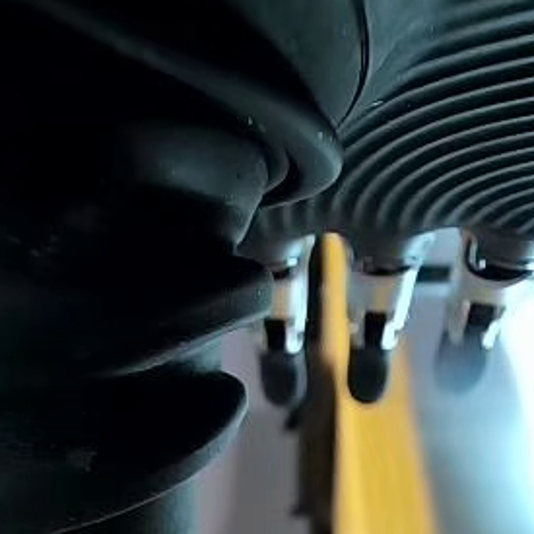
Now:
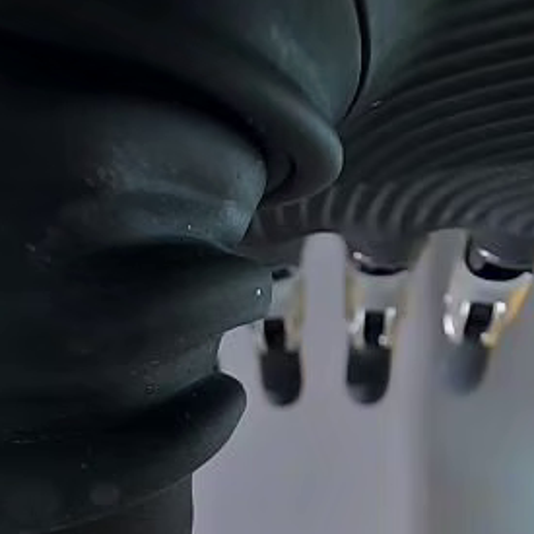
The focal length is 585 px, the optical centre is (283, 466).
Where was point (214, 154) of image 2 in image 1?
on the gripper
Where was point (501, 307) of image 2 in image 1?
on the gripper
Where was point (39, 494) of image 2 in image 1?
on the gripper
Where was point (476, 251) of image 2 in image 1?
on the gripper
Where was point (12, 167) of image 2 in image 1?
on the gripper
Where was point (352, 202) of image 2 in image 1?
on the gripper
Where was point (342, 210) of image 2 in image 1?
on the gripper
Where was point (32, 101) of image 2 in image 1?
on the gripper
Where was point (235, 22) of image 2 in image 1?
on the gripper
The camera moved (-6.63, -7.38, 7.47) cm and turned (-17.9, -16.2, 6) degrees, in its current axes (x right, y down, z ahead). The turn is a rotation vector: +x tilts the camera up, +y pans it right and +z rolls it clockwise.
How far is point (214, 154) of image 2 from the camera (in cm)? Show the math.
In image 1: it moves with the camera, so can't triangulate
Depth by eye: about 6.2 cm
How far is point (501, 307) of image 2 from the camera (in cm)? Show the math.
In image 1: it moves with the camera, so can't triangulate
Depth by eye: about 16.2 cm
